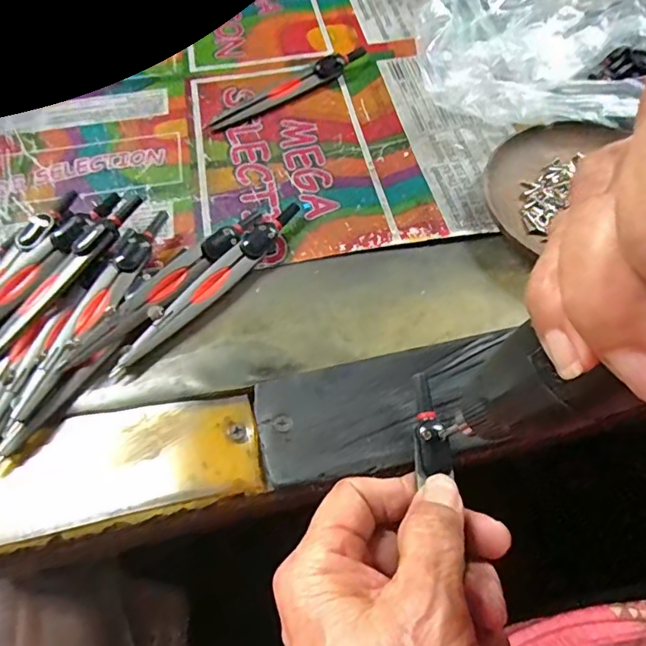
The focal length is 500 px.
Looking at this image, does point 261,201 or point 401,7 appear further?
point 401,7

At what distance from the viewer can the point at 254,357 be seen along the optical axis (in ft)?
0.795

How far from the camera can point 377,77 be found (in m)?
0.360

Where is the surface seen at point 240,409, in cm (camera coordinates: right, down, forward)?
(-3.8, 4.0, 23.1)

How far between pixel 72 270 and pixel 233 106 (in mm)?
160

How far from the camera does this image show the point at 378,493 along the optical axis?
197 millimetres

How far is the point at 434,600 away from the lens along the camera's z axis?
5.81 inches

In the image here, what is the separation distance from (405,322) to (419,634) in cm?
14.5

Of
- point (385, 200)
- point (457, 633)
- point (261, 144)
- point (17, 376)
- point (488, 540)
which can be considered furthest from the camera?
point (261, 144)

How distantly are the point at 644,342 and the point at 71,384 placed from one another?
223 millimetres

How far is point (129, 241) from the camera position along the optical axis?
0.263 metres

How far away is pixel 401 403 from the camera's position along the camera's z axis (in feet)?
0.730

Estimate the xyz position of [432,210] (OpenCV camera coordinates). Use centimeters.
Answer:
(6.3, -6.5, 29.1)

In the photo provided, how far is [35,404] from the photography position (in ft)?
0.722

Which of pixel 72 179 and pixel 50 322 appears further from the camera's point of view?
pixel 72 179

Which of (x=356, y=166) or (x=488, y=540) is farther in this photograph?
(x=356, y=166)

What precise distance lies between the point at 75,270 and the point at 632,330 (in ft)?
0.792

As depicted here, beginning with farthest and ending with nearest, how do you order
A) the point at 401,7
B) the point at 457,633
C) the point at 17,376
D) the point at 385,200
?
the point at 401,7 > the point at 385,200 > the point at 17,376 > the point at 457,633

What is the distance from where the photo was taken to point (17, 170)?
1.044 ft

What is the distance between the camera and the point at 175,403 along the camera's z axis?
229 mm

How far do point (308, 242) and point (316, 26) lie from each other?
0.223m

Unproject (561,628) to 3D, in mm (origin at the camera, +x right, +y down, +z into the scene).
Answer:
(123, 158, 260)

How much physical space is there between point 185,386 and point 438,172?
197 mm
